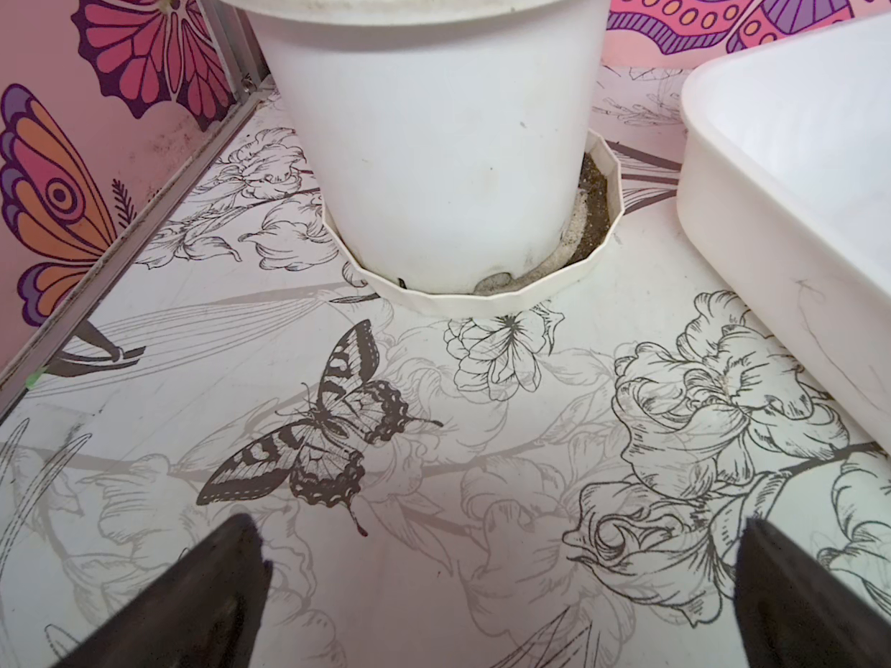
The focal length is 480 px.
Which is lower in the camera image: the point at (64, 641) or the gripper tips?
In the camera image, the point at (64, 641) appears lower than the gripper tips.
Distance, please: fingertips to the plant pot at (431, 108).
11.5 centimeters away.
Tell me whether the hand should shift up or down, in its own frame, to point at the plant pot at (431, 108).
Go up.
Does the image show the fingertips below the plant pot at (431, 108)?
Yes.
